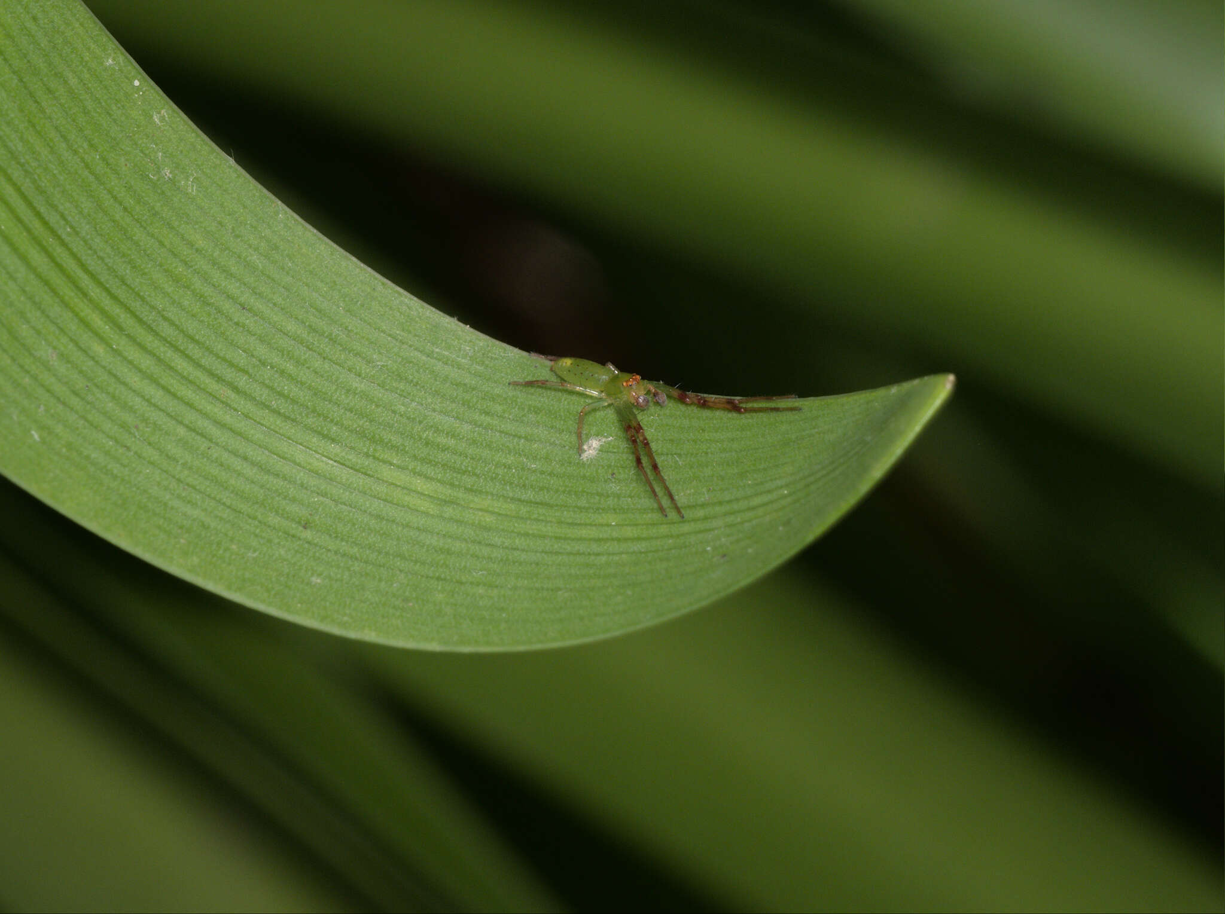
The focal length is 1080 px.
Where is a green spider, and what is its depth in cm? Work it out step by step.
Pixel: (640, 399)
Edge pixels: (509, 382), (797, 409)
Apparent size = sqrt((797 - 509)^2 + (409 - 382)^2) = 289 px
Physical size: about 1.4 cm
Distance from the camera = focal length * physical size / apparent size = 1080 * 1.4 / 289 = 5.2 cm
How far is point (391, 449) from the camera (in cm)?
4.3
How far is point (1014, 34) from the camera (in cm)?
4.8
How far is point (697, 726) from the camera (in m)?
0.05
